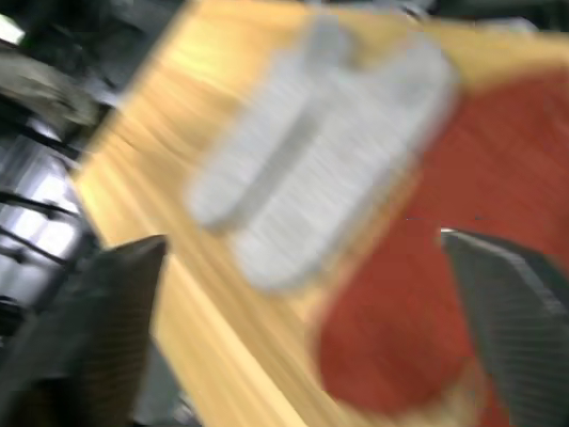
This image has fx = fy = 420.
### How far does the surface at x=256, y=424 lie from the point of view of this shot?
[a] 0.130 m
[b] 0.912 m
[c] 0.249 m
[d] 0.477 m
c

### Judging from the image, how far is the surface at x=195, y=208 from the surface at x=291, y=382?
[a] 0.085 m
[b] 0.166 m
b

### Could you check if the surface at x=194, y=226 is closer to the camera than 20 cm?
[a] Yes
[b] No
b

